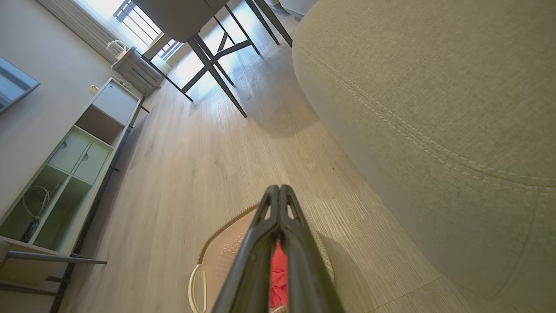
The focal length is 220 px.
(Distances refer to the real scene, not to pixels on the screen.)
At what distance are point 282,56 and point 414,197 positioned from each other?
1187mm

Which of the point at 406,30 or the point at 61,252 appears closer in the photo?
the point at 406,30

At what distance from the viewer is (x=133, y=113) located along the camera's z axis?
2247 mm

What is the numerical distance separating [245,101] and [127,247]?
3.256ft

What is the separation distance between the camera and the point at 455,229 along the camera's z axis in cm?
19.0

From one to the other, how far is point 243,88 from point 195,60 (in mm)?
1620

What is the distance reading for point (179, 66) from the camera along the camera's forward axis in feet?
9.875

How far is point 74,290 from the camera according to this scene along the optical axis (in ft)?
3.979

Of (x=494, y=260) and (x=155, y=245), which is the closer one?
(x=494, y=260)

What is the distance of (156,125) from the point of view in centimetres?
203.0

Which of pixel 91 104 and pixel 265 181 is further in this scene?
pixel 91 104

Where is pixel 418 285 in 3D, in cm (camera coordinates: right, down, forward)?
(25.4, 23.4, 38.0)

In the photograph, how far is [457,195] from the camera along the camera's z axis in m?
0.173

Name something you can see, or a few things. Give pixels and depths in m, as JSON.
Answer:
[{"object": "basket", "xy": [221, 253], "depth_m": 0.533}]

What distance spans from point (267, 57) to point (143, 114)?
2.094m

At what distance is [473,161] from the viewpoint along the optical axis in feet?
0.525

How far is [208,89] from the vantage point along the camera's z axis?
1.698m

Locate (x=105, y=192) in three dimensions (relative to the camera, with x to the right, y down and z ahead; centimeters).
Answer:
(-150.6, 31.7, 183.6)
